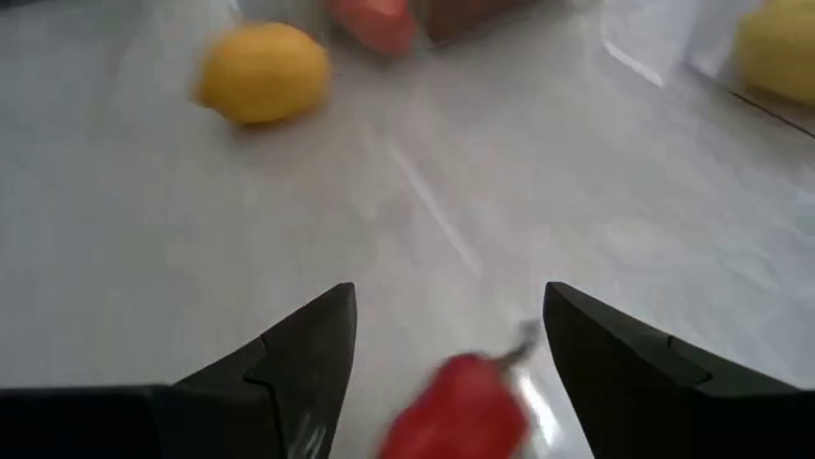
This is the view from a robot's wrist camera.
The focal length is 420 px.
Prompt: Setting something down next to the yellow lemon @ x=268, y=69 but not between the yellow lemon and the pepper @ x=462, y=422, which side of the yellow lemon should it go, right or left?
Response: Left

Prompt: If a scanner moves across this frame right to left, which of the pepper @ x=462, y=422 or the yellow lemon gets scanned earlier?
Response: The pepper

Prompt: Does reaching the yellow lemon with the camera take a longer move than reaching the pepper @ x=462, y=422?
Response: Yes

